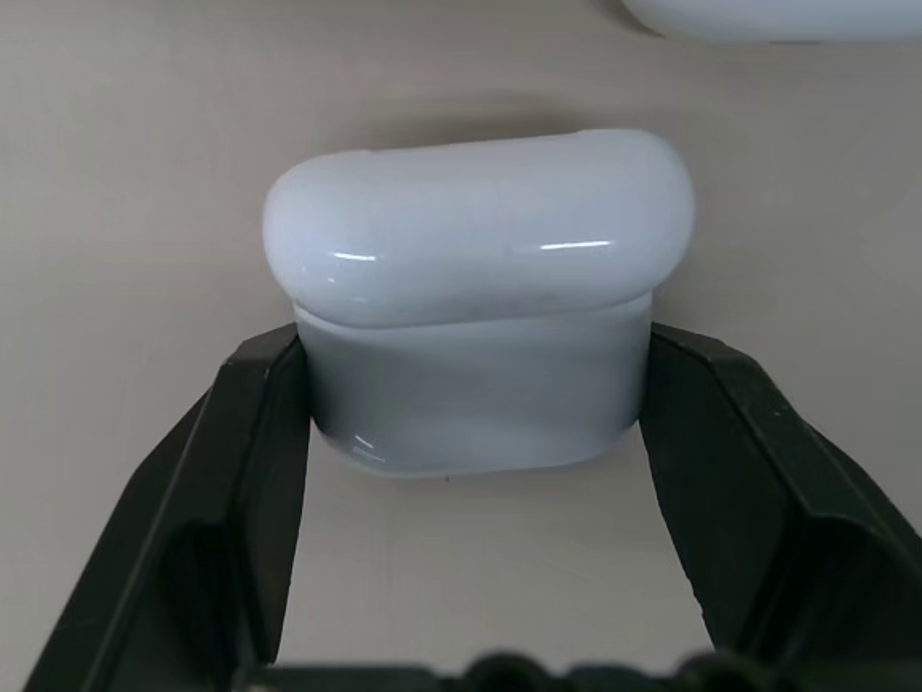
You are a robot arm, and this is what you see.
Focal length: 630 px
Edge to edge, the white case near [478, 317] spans 4.6 cm.
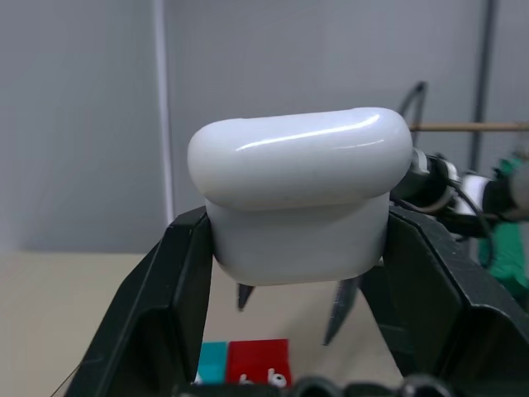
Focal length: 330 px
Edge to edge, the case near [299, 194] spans 4.7 cm.
